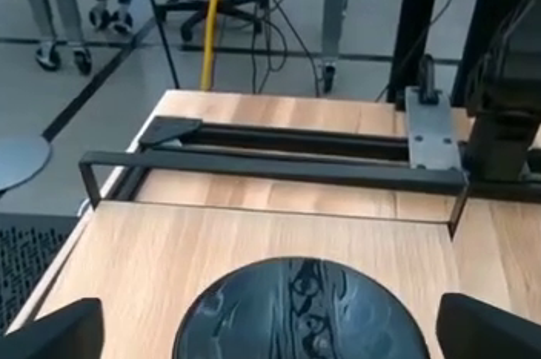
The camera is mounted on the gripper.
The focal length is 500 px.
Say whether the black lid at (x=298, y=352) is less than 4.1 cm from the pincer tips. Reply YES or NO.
YES

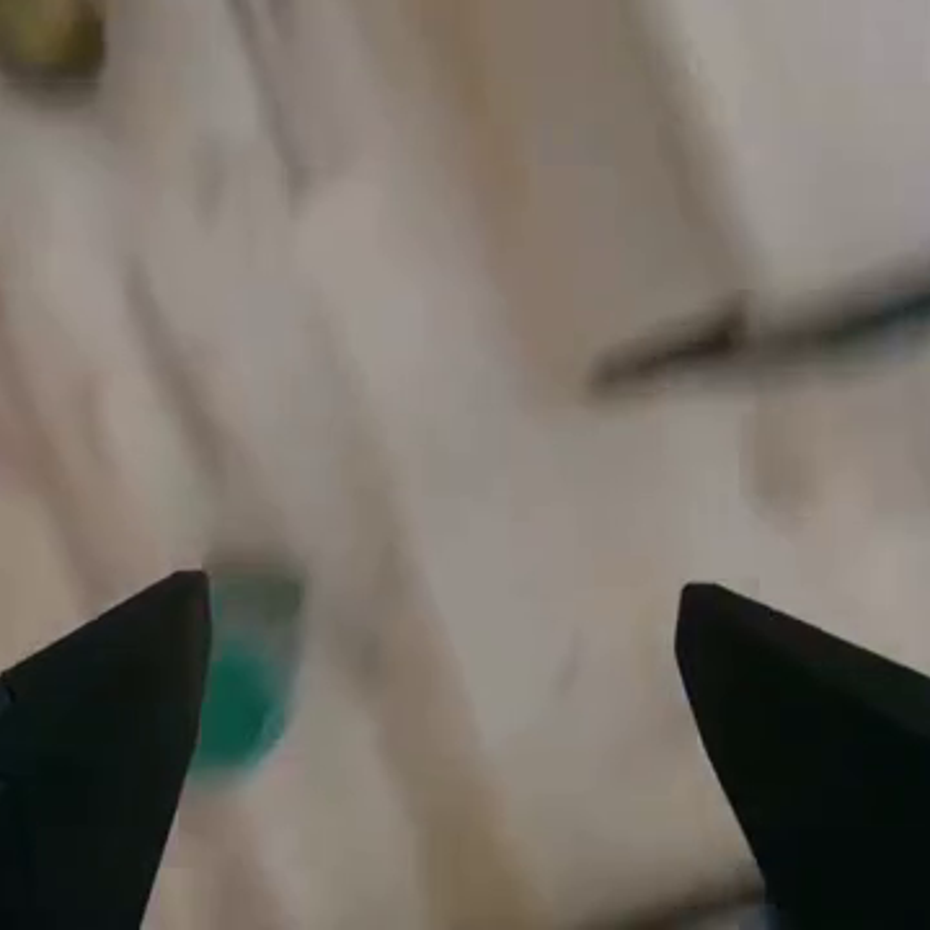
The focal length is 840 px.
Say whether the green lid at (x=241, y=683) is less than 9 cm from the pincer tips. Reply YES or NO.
NO

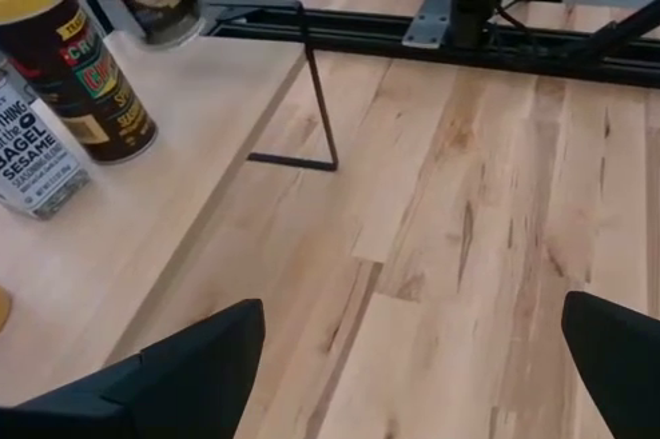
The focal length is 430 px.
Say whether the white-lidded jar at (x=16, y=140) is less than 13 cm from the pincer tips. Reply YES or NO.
NO

